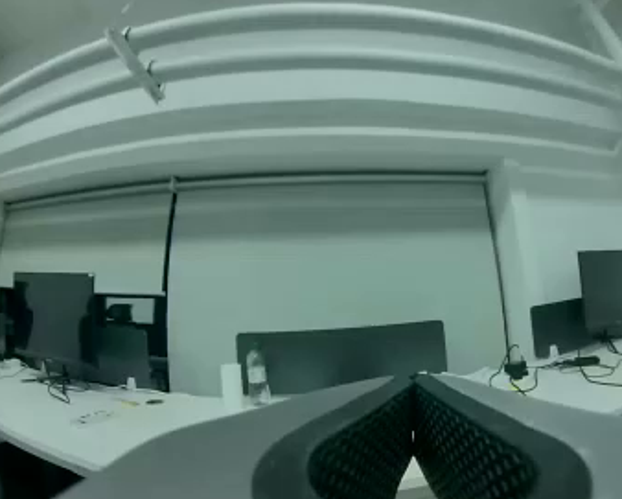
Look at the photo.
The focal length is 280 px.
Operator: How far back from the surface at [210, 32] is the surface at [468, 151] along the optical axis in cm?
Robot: About 27.3 centimeters.
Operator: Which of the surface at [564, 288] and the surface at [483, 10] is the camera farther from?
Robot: The surface at [483, 10].
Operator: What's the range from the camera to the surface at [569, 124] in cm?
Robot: About 102.9 centimeters.
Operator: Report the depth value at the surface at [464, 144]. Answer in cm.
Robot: About 120.2 centimeters.
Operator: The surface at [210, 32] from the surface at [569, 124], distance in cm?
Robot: About 184.3 centimeters.
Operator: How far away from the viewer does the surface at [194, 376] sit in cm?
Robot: About 138.6 centimeters.
